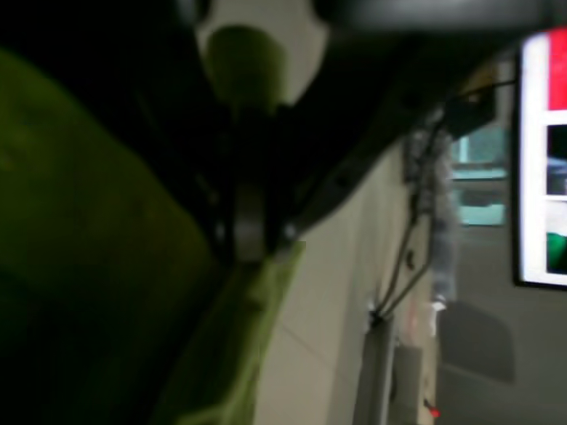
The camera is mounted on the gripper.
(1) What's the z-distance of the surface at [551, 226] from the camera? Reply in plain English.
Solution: About 659mm from the camera.
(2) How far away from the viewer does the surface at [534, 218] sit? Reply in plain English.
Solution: Estimated at 667mm.
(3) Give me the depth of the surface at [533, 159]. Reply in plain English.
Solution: Approximately 658mm.
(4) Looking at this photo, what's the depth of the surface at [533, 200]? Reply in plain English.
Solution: I'd say 665mm.
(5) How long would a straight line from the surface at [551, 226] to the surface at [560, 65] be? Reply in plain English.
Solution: Roughly 256mm.
